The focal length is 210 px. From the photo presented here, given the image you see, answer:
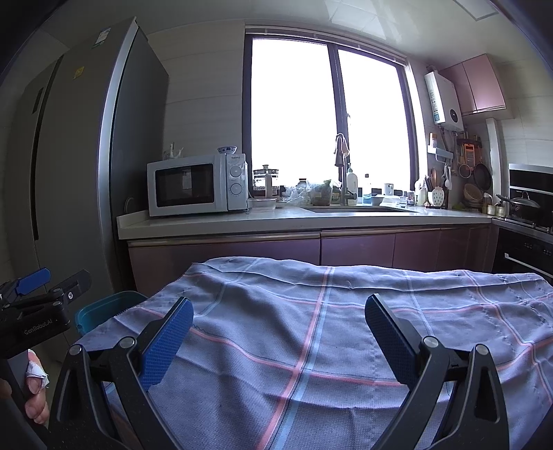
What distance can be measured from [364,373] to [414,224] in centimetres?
82.9

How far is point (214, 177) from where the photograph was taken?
81.2 cm

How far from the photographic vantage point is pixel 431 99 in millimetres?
1196

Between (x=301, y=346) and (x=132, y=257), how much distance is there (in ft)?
2.356

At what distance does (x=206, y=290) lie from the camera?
364 mm

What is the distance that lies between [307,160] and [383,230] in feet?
2.594

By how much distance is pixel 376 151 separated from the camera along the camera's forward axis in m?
1.422

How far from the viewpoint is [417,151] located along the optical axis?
4.702 ft

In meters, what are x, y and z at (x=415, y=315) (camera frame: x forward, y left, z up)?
(0.262, -0.213, -0.117)

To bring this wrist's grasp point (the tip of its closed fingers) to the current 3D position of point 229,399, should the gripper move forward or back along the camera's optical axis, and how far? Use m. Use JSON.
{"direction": "forward", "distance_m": 0.020}

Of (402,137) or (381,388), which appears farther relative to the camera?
(402,137)

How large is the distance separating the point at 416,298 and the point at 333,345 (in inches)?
7.74

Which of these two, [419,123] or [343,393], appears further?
[419,123]

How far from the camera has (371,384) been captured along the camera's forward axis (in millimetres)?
160

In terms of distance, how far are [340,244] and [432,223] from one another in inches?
20.34

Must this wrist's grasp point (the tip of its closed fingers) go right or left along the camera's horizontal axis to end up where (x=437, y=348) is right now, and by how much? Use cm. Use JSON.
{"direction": "right", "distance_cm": 5.8}

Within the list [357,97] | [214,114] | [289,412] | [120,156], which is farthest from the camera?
[357,97]

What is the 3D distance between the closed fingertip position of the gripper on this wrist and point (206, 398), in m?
0.132

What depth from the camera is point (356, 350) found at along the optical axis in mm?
215

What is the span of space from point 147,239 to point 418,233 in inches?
43.76

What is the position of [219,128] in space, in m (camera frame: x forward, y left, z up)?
(1.118, 0.351, 0.667)

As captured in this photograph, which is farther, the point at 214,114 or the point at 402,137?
the point at 402,137

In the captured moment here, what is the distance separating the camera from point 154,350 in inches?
2.61

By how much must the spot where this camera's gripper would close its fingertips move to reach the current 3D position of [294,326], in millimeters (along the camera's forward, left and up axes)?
(137, -20, -79)

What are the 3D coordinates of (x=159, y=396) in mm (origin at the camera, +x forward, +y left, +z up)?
(140, 115, -153)

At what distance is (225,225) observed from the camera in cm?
68.4

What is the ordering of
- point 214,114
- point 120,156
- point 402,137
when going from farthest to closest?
point 402,137 → point 214,114 → point 120,156
